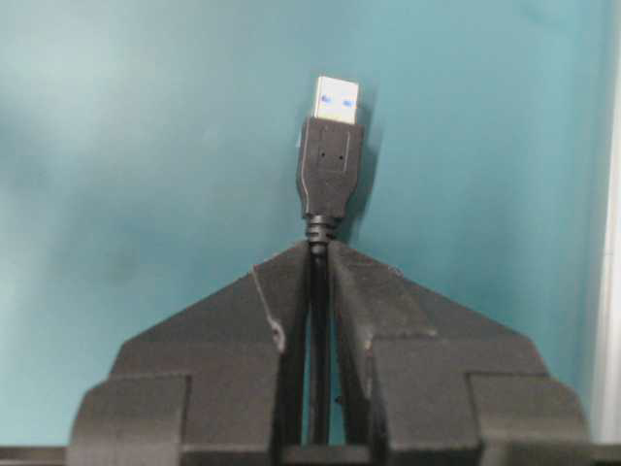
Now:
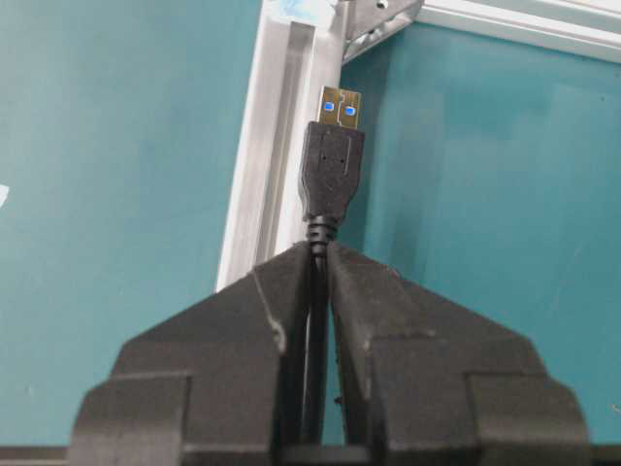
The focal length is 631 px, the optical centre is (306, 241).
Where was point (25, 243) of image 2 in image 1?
hidden
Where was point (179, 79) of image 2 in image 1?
out of view
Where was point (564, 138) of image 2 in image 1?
out of view
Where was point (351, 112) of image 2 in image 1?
moved
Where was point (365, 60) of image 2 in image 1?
out of view
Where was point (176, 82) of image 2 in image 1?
out of view
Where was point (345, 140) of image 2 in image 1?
moved
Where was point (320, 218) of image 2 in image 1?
moved
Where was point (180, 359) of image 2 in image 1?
on the gripper
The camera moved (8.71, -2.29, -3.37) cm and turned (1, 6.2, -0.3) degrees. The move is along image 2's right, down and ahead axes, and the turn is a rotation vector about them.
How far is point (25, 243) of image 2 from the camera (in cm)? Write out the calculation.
In image 1: hidden, so can't triangulate
Depth ≈ 21.2 cm
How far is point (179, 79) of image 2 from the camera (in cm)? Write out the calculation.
In image 1: out of view, so can't triangulate
Depth ≈ 23.4 cm
